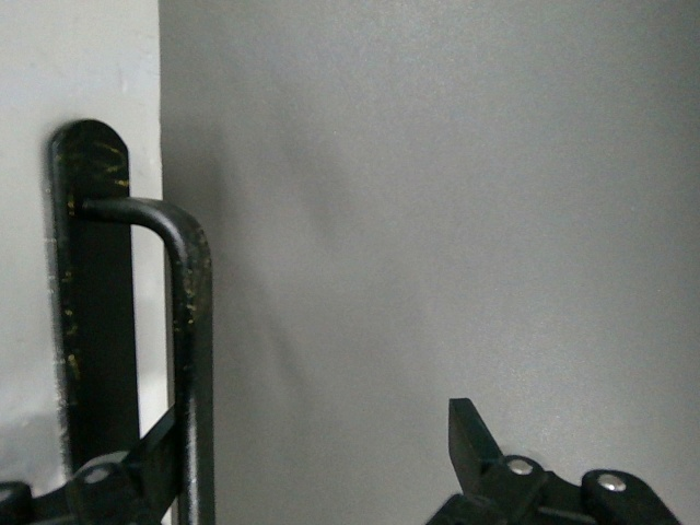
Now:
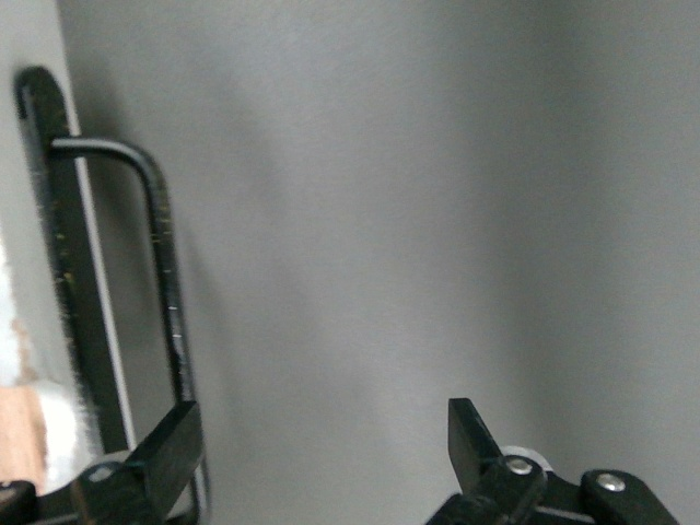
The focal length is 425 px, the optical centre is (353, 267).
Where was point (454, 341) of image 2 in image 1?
[657, 357]
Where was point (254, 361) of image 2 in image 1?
[433, 366]
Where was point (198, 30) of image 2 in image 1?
[398, 33]
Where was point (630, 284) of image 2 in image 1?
out of view
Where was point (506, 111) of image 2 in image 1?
out of view
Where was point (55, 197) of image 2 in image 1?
moved
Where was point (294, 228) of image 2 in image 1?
[483, 228]
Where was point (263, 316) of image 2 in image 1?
[445, 320]
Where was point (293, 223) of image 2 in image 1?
[482, 224]
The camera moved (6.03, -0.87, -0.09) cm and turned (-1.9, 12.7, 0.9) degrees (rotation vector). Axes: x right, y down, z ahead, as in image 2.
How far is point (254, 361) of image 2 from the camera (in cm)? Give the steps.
Same point in image 1: (433, 366)
Lens distortion: small
Without the rotation = (433, 366) rotated by (1.9, -12.7, -0.9) degrees = (339, 349)
Parallax in x = 339 - 254 = 85 px
Pixels from centre = 339 - 353 = -14 px
Depth = (focal length * move right - pixels from centre * move ahead) / parallax = (425 * 6.03 - (-14) * (-0.09)) / 85 = (2562.75 - 1.26) / 85 = 2561.49 / 85 = 30.1 cm
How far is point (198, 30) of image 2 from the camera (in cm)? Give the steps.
Same point in image 1: (398, 33)
Lens distortion: small
Without the rotation = (398, 33) rotated by (1.9, -12.7, -0.9) degrees = (299, 14)
Parallax in x = 299 - 198 = 101 px
Pixels from centre = 299 - 353 = -54 px
Depth = (focal length * move right - pixels from centre * move ahead) / parallax = (425 * 6.03 - (-54) * (-0.09)) / 101 = (2562.75 - 4.86) / 101 = 2557.89 / 101 = 25.3 cm
